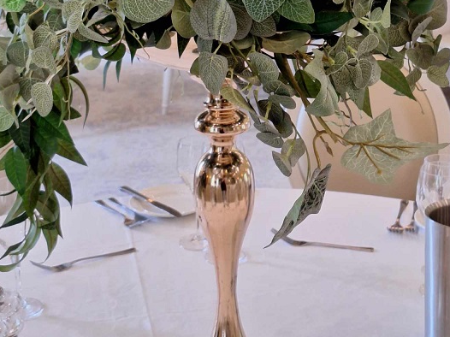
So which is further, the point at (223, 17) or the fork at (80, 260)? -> the fork at (80, 260)
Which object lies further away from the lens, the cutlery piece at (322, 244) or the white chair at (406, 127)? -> the white chair
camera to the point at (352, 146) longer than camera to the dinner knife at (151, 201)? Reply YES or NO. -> NO
